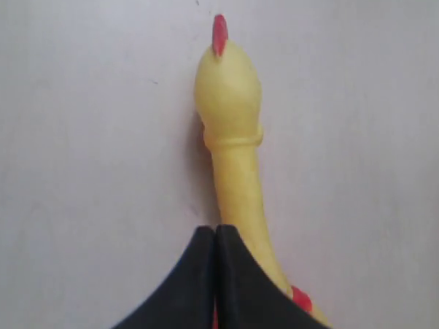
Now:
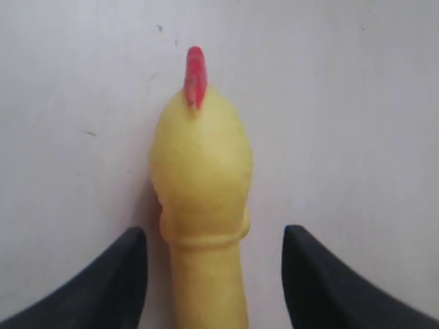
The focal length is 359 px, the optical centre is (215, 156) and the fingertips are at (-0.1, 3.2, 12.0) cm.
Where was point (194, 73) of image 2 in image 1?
[217, 32]
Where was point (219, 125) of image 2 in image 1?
[234, 66]
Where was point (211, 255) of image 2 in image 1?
[236, 150]
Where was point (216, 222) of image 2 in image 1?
[237, 129]
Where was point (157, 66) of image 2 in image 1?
[195, 31]
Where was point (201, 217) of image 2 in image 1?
[227, 125]
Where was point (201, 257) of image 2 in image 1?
[230, 151]
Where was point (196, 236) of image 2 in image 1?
[225, 138]
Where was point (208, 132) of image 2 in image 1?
[228, 70]
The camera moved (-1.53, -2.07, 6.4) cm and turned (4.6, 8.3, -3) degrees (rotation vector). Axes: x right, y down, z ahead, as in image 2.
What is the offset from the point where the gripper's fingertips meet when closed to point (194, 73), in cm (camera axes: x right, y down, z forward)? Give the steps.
In image 1: (217, 32)
Lens distortion: small
With the camera's turn undone = (217, 32) rotated by (-4.6, -8.3, 3) degrees = (171, 62)
Shift in x = 171 - 194 = -23 px
Pixels from centre = 171 - 215 = -44 px
Depth = (focal length * move right - pixels from centre * move ahead) / shift = (359 * (-1.53) - (-44) * 6.4) / (-23) = (-549.27 - (-281.6)) / (-23) = -267.67 / (-23) = 11.6 cm
Right of the camera = (x - centre x) * depth / focal length = (194 - 215) * 11.6 / 359 = -0.7 cm
Down from the camera = (y - centre y) * depth / focal length = (73 - 156) * 11.6 / 359 = -2.7 cm
Offset = (right, down, depth) - fingertips = (-0.7, -2.7, 11.6) - (-0.1, 3.2, 12.0) = (-0.6, -5.9, -0.4) cm
Between the fingers? no
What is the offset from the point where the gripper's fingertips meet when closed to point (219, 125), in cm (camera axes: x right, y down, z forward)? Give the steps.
In image 1: (234, 66)
Lens distortion: small
With the camera's turn undone = (234, 66) rotated by (-4.6, -8.3, 3) degrees = (186, 96)
Shift in x = 186 - 219 = -33 px
Pixels from centre = 186 - 215 = -29 px
Depth = (focal length * move right - pixels from centre * move ahead) / shift = (359 * (-1.53) - (-29) * 6.4) / (-33) = (-549.27 - (-185.6)) / (-33) = -363.67 / (-33) = 11.0 cm
Right of the camera = (x - centre x) * depth / focal length = (219 - 215) * 11.0 / 359 = 0.1 cm
Down from the camera = (y - centre y) * depth / focal length = (125 - 156) * 11.0 / 359 = -0.9 cm
Offset = (right, down, depth) - fingertips = (0.1, -0.9, 11.0) - (-0.1, 3.2, 12.0) = (0.2, -4.1, -1.0) cm
Between the fingers? no
